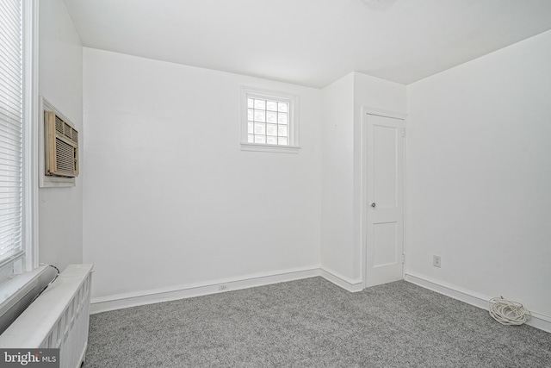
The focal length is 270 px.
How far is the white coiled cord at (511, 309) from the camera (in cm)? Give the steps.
Edges: (488, 303), (530, 318)
Physical size: about 40.1 cm
Apparent size = sqrt((530 - 488)^2 + (318 - 303)^2) = 45 px
Distance from the camera = focal length * physical size / apparent size = 270 * 40.1 / 45 = 240.6 cm
